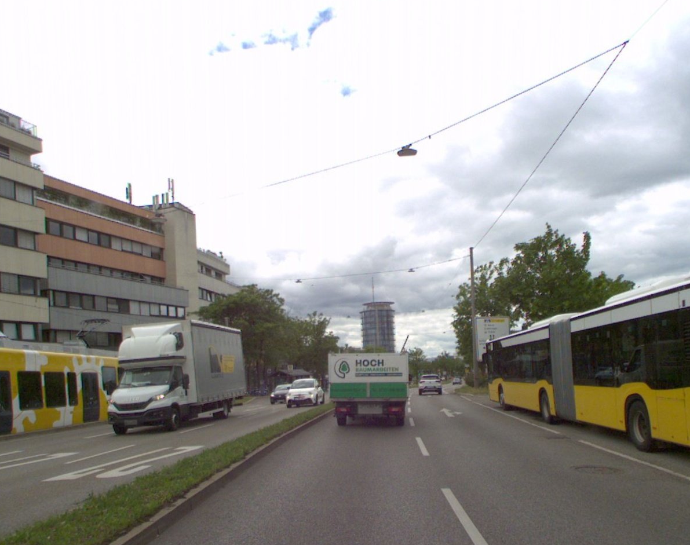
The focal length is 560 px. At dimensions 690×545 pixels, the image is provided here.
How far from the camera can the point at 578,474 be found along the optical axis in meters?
7.92

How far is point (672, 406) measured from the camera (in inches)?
350

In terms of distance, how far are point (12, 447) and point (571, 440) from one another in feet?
49.1

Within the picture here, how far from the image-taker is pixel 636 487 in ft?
22.9

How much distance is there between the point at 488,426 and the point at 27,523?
1216 centimetres

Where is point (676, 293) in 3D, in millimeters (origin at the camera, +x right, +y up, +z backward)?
(5212, -364, -8882)

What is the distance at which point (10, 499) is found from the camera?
23.6 feet

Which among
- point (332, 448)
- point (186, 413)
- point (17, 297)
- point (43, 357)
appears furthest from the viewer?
point (17, 297)

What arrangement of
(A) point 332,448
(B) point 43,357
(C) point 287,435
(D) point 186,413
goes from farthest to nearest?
(B) point 43,357
(D) point 186,413
(C) point 287,435
(A) point 332,448

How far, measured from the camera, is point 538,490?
683 cm

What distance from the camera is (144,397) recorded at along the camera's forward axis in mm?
17444

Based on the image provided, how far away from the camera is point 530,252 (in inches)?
1002

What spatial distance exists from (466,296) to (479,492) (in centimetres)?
3907

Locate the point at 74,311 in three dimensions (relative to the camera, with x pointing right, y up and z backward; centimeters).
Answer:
(-2707, -397, -5642)

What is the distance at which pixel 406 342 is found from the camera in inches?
573

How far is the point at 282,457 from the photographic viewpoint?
9.82 meters

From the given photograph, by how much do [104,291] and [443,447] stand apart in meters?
56.7

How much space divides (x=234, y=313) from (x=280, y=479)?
177 feet

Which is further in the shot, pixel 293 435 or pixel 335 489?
pixel 293 435

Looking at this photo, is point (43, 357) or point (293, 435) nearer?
point (293, 435)

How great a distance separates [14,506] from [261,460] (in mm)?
3897

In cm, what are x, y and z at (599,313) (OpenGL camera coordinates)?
(543, -89, -1197)

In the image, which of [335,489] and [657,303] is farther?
[657,303]
